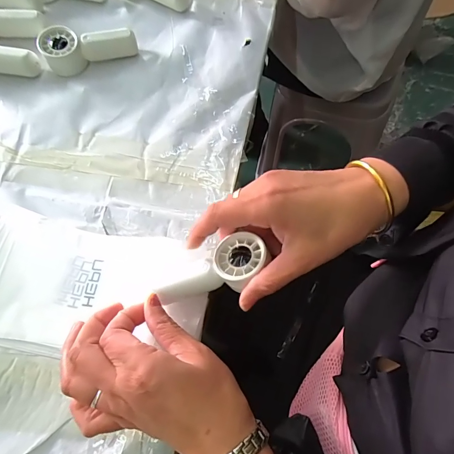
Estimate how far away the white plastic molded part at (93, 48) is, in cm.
42.7
